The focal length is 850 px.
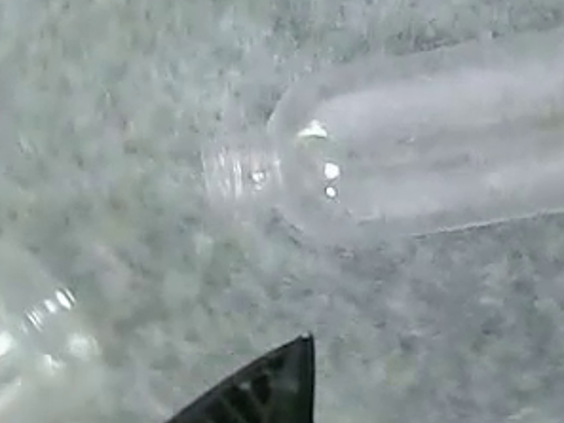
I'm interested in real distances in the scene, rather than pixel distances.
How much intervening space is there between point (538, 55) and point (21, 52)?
13.1 centimetres

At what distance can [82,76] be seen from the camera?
0.224 m

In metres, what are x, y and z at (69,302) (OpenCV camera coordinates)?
(-0.053, 0.023, 0.227)

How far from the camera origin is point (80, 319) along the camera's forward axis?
22.7cm

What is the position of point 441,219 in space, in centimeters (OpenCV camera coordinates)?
(4.2, 0.2, 22.5)

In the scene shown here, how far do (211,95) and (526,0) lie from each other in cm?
8.6

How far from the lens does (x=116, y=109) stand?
22.4cm

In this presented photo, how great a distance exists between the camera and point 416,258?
0.740 feet

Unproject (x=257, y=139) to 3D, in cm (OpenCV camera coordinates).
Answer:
(-0.6, -1.9, 22.4)

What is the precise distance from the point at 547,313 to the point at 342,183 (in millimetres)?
67

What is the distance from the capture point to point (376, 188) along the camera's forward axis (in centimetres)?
22.4

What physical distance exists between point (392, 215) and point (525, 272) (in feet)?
0.131

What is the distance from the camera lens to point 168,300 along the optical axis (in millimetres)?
227

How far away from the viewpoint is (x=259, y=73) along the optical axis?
0.223 metres

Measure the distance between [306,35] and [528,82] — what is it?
6.0 cm

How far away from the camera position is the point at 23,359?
22.8 cm

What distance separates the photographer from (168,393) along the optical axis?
0.748ft

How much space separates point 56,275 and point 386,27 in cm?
10.5
